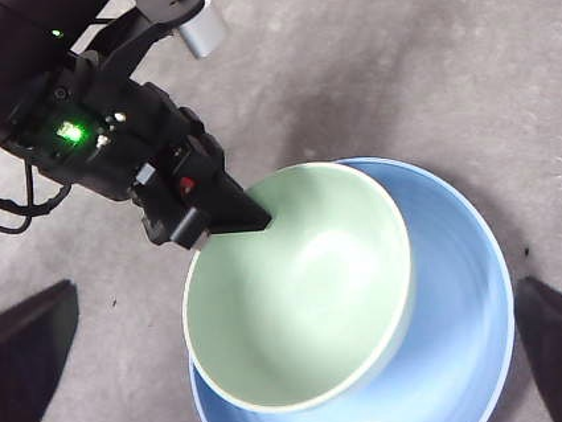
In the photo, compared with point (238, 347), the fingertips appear higher.
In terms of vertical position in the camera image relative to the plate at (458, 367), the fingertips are further up.
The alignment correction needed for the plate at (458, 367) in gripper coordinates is 8 centimeters right and 15 centimeters down.
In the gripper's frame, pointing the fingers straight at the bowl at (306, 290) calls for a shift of 1 centimeter right and 13 centimeters down.
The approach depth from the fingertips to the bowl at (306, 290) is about 20 centimeters.
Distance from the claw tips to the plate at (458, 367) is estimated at 23 centimeters.
